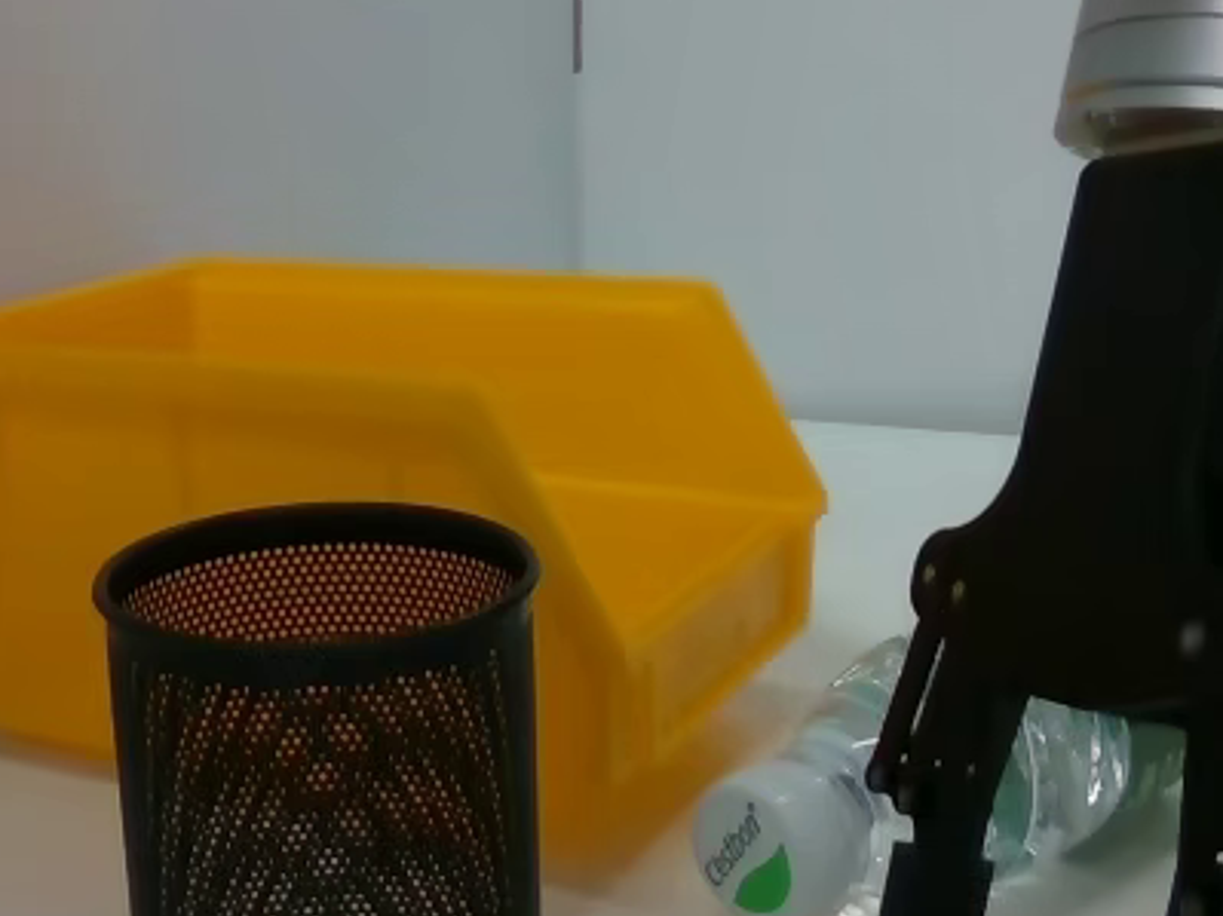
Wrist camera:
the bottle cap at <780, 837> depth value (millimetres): 376
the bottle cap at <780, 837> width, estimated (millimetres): 34
